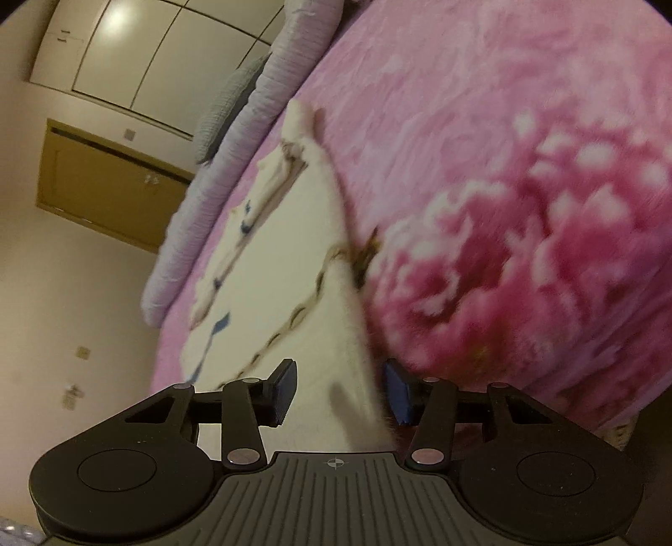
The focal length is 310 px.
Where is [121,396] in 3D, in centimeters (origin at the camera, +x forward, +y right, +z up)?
(173.3, -141.9, -70.8)

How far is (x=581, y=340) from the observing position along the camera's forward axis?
0.102m

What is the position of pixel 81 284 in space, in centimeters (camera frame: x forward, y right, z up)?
(194.7, -197.6, 5.7)

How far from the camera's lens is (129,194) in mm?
2113

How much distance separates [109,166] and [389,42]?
95.50 inches

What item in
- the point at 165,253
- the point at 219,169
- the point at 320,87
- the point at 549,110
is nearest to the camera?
the point at 549,110

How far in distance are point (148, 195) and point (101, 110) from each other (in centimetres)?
84.1

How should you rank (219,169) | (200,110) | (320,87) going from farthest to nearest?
(200,110)
(219,169)
(320,87)

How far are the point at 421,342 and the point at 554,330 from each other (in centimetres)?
7.5

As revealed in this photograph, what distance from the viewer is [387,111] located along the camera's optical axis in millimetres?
317

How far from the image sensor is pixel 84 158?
1.764 m

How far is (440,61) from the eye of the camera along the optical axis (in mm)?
259

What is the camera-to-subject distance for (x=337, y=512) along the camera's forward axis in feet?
0.144

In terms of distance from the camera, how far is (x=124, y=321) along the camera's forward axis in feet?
6.815

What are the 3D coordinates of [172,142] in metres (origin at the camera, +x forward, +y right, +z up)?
(1.963, -1.175, 1.113)

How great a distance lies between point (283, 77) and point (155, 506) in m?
0.876

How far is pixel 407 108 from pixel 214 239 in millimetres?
773

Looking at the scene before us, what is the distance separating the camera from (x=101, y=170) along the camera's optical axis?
1.886 m

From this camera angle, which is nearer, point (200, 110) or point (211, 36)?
point (211, 36)

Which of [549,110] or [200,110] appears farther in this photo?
[200,110]

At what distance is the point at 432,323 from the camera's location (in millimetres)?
166

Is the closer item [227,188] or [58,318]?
[227,188]

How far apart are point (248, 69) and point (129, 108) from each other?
162.4 cm
